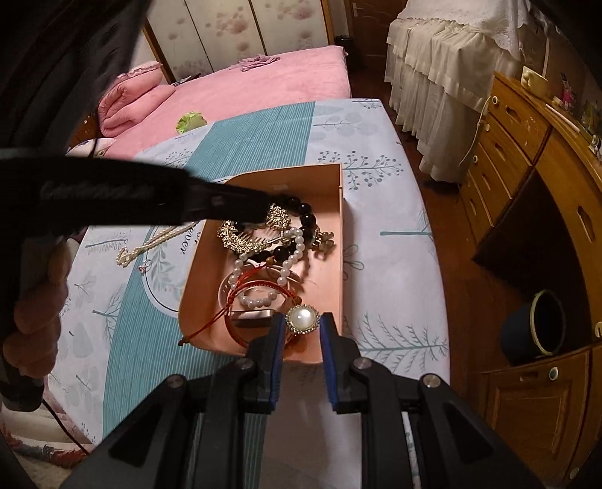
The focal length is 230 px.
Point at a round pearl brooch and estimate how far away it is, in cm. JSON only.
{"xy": [302, 318], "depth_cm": 12.4}
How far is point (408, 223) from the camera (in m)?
0.218
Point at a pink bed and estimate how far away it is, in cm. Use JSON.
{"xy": [244, 86], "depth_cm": 92.3}
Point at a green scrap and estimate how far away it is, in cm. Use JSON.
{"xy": [190, 120], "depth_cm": 65.5}
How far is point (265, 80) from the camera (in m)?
0.912
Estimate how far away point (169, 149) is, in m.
0.428
